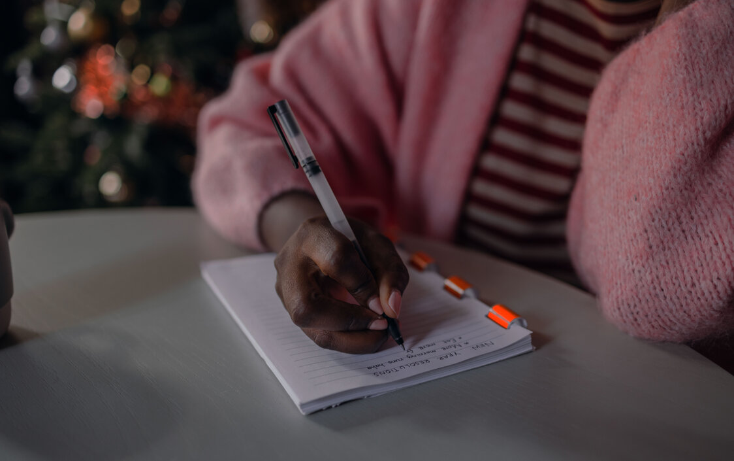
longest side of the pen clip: 36 millimeters.
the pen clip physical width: 4 millimeters.
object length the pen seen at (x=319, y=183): 146 millimeters.
